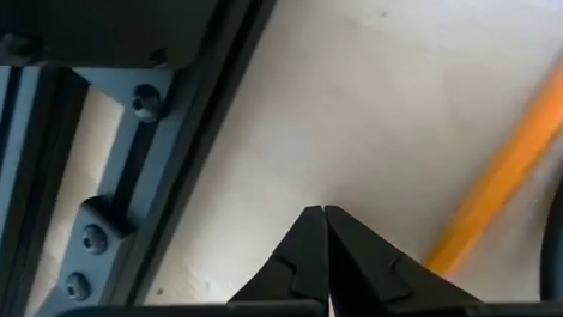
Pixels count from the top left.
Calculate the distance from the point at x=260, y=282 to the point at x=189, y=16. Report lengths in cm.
5.2
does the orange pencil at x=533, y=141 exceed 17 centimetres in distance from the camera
No
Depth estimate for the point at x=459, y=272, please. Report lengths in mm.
97
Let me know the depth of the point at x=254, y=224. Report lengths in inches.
4.7
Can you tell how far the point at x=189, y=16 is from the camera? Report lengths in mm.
76
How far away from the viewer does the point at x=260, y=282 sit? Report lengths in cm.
6.4
